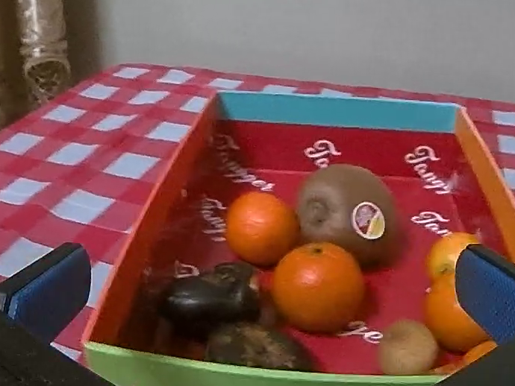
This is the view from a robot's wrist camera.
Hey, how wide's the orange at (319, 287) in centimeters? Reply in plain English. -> My estimate is 4.1cm.
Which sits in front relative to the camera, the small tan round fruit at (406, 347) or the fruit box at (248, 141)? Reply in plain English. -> The small tan round fruit.
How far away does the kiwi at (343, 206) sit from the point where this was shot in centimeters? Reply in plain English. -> Looks like 26.3cm.
